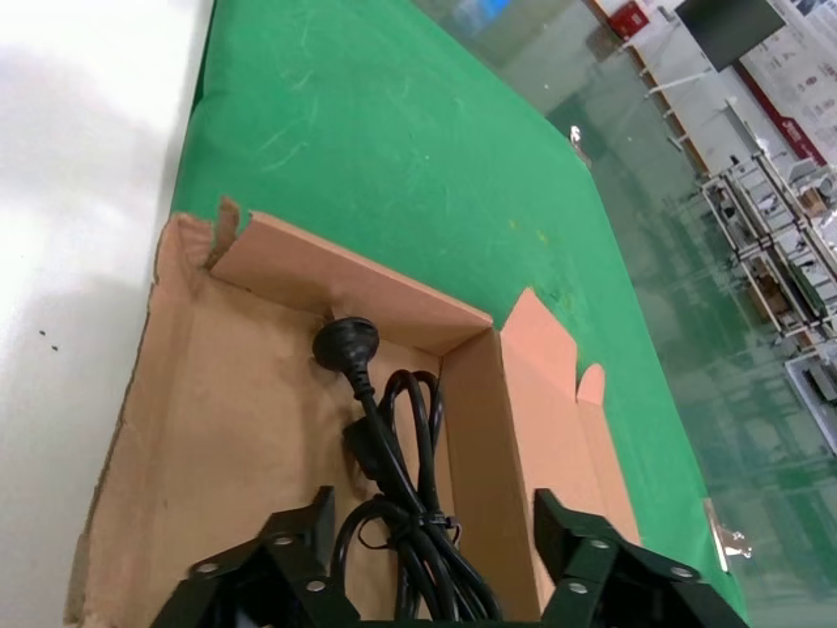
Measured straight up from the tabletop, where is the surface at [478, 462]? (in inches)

1.2

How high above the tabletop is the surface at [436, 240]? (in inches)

0.0

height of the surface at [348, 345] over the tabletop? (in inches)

1.5

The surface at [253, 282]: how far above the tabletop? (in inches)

0.8

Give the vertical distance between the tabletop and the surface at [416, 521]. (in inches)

2.3

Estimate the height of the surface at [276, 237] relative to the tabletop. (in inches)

2.3

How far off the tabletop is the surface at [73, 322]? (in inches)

0.0

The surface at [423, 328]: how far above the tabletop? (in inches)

1.2

